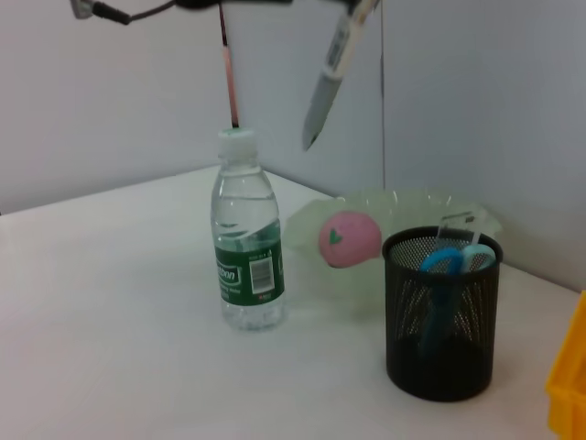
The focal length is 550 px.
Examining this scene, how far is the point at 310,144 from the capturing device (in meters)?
0.84

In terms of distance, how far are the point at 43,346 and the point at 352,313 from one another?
0.929 feet

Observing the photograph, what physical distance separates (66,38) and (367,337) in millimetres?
660

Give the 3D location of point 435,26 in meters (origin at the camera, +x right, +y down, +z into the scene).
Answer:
(0.143, -0.205, 0.586)

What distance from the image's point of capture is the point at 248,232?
0.46 meters

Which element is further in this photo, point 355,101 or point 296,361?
point 355,101

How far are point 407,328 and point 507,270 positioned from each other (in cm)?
24.1

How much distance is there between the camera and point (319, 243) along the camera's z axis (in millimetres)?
600

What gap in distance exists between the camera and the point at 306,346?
1.569 ft

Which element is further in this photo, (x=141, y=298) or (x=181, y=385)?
(x=141, y=298)

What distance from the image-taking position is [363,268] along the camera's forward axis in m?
0.49

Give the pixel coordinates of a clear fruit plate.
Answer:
[403,206]

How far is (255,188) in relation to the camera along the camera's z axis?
18.08 inches

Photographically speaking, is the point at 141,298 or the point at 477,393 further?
the point at 141,298

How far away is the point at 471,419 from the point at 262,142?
26.87 inches

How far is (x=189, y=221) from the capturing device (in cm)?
77.3

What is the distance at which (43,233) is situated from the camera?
763 mm

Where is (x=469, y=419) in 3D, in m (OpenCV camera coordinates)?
(0.117, 0.136, 0.386)
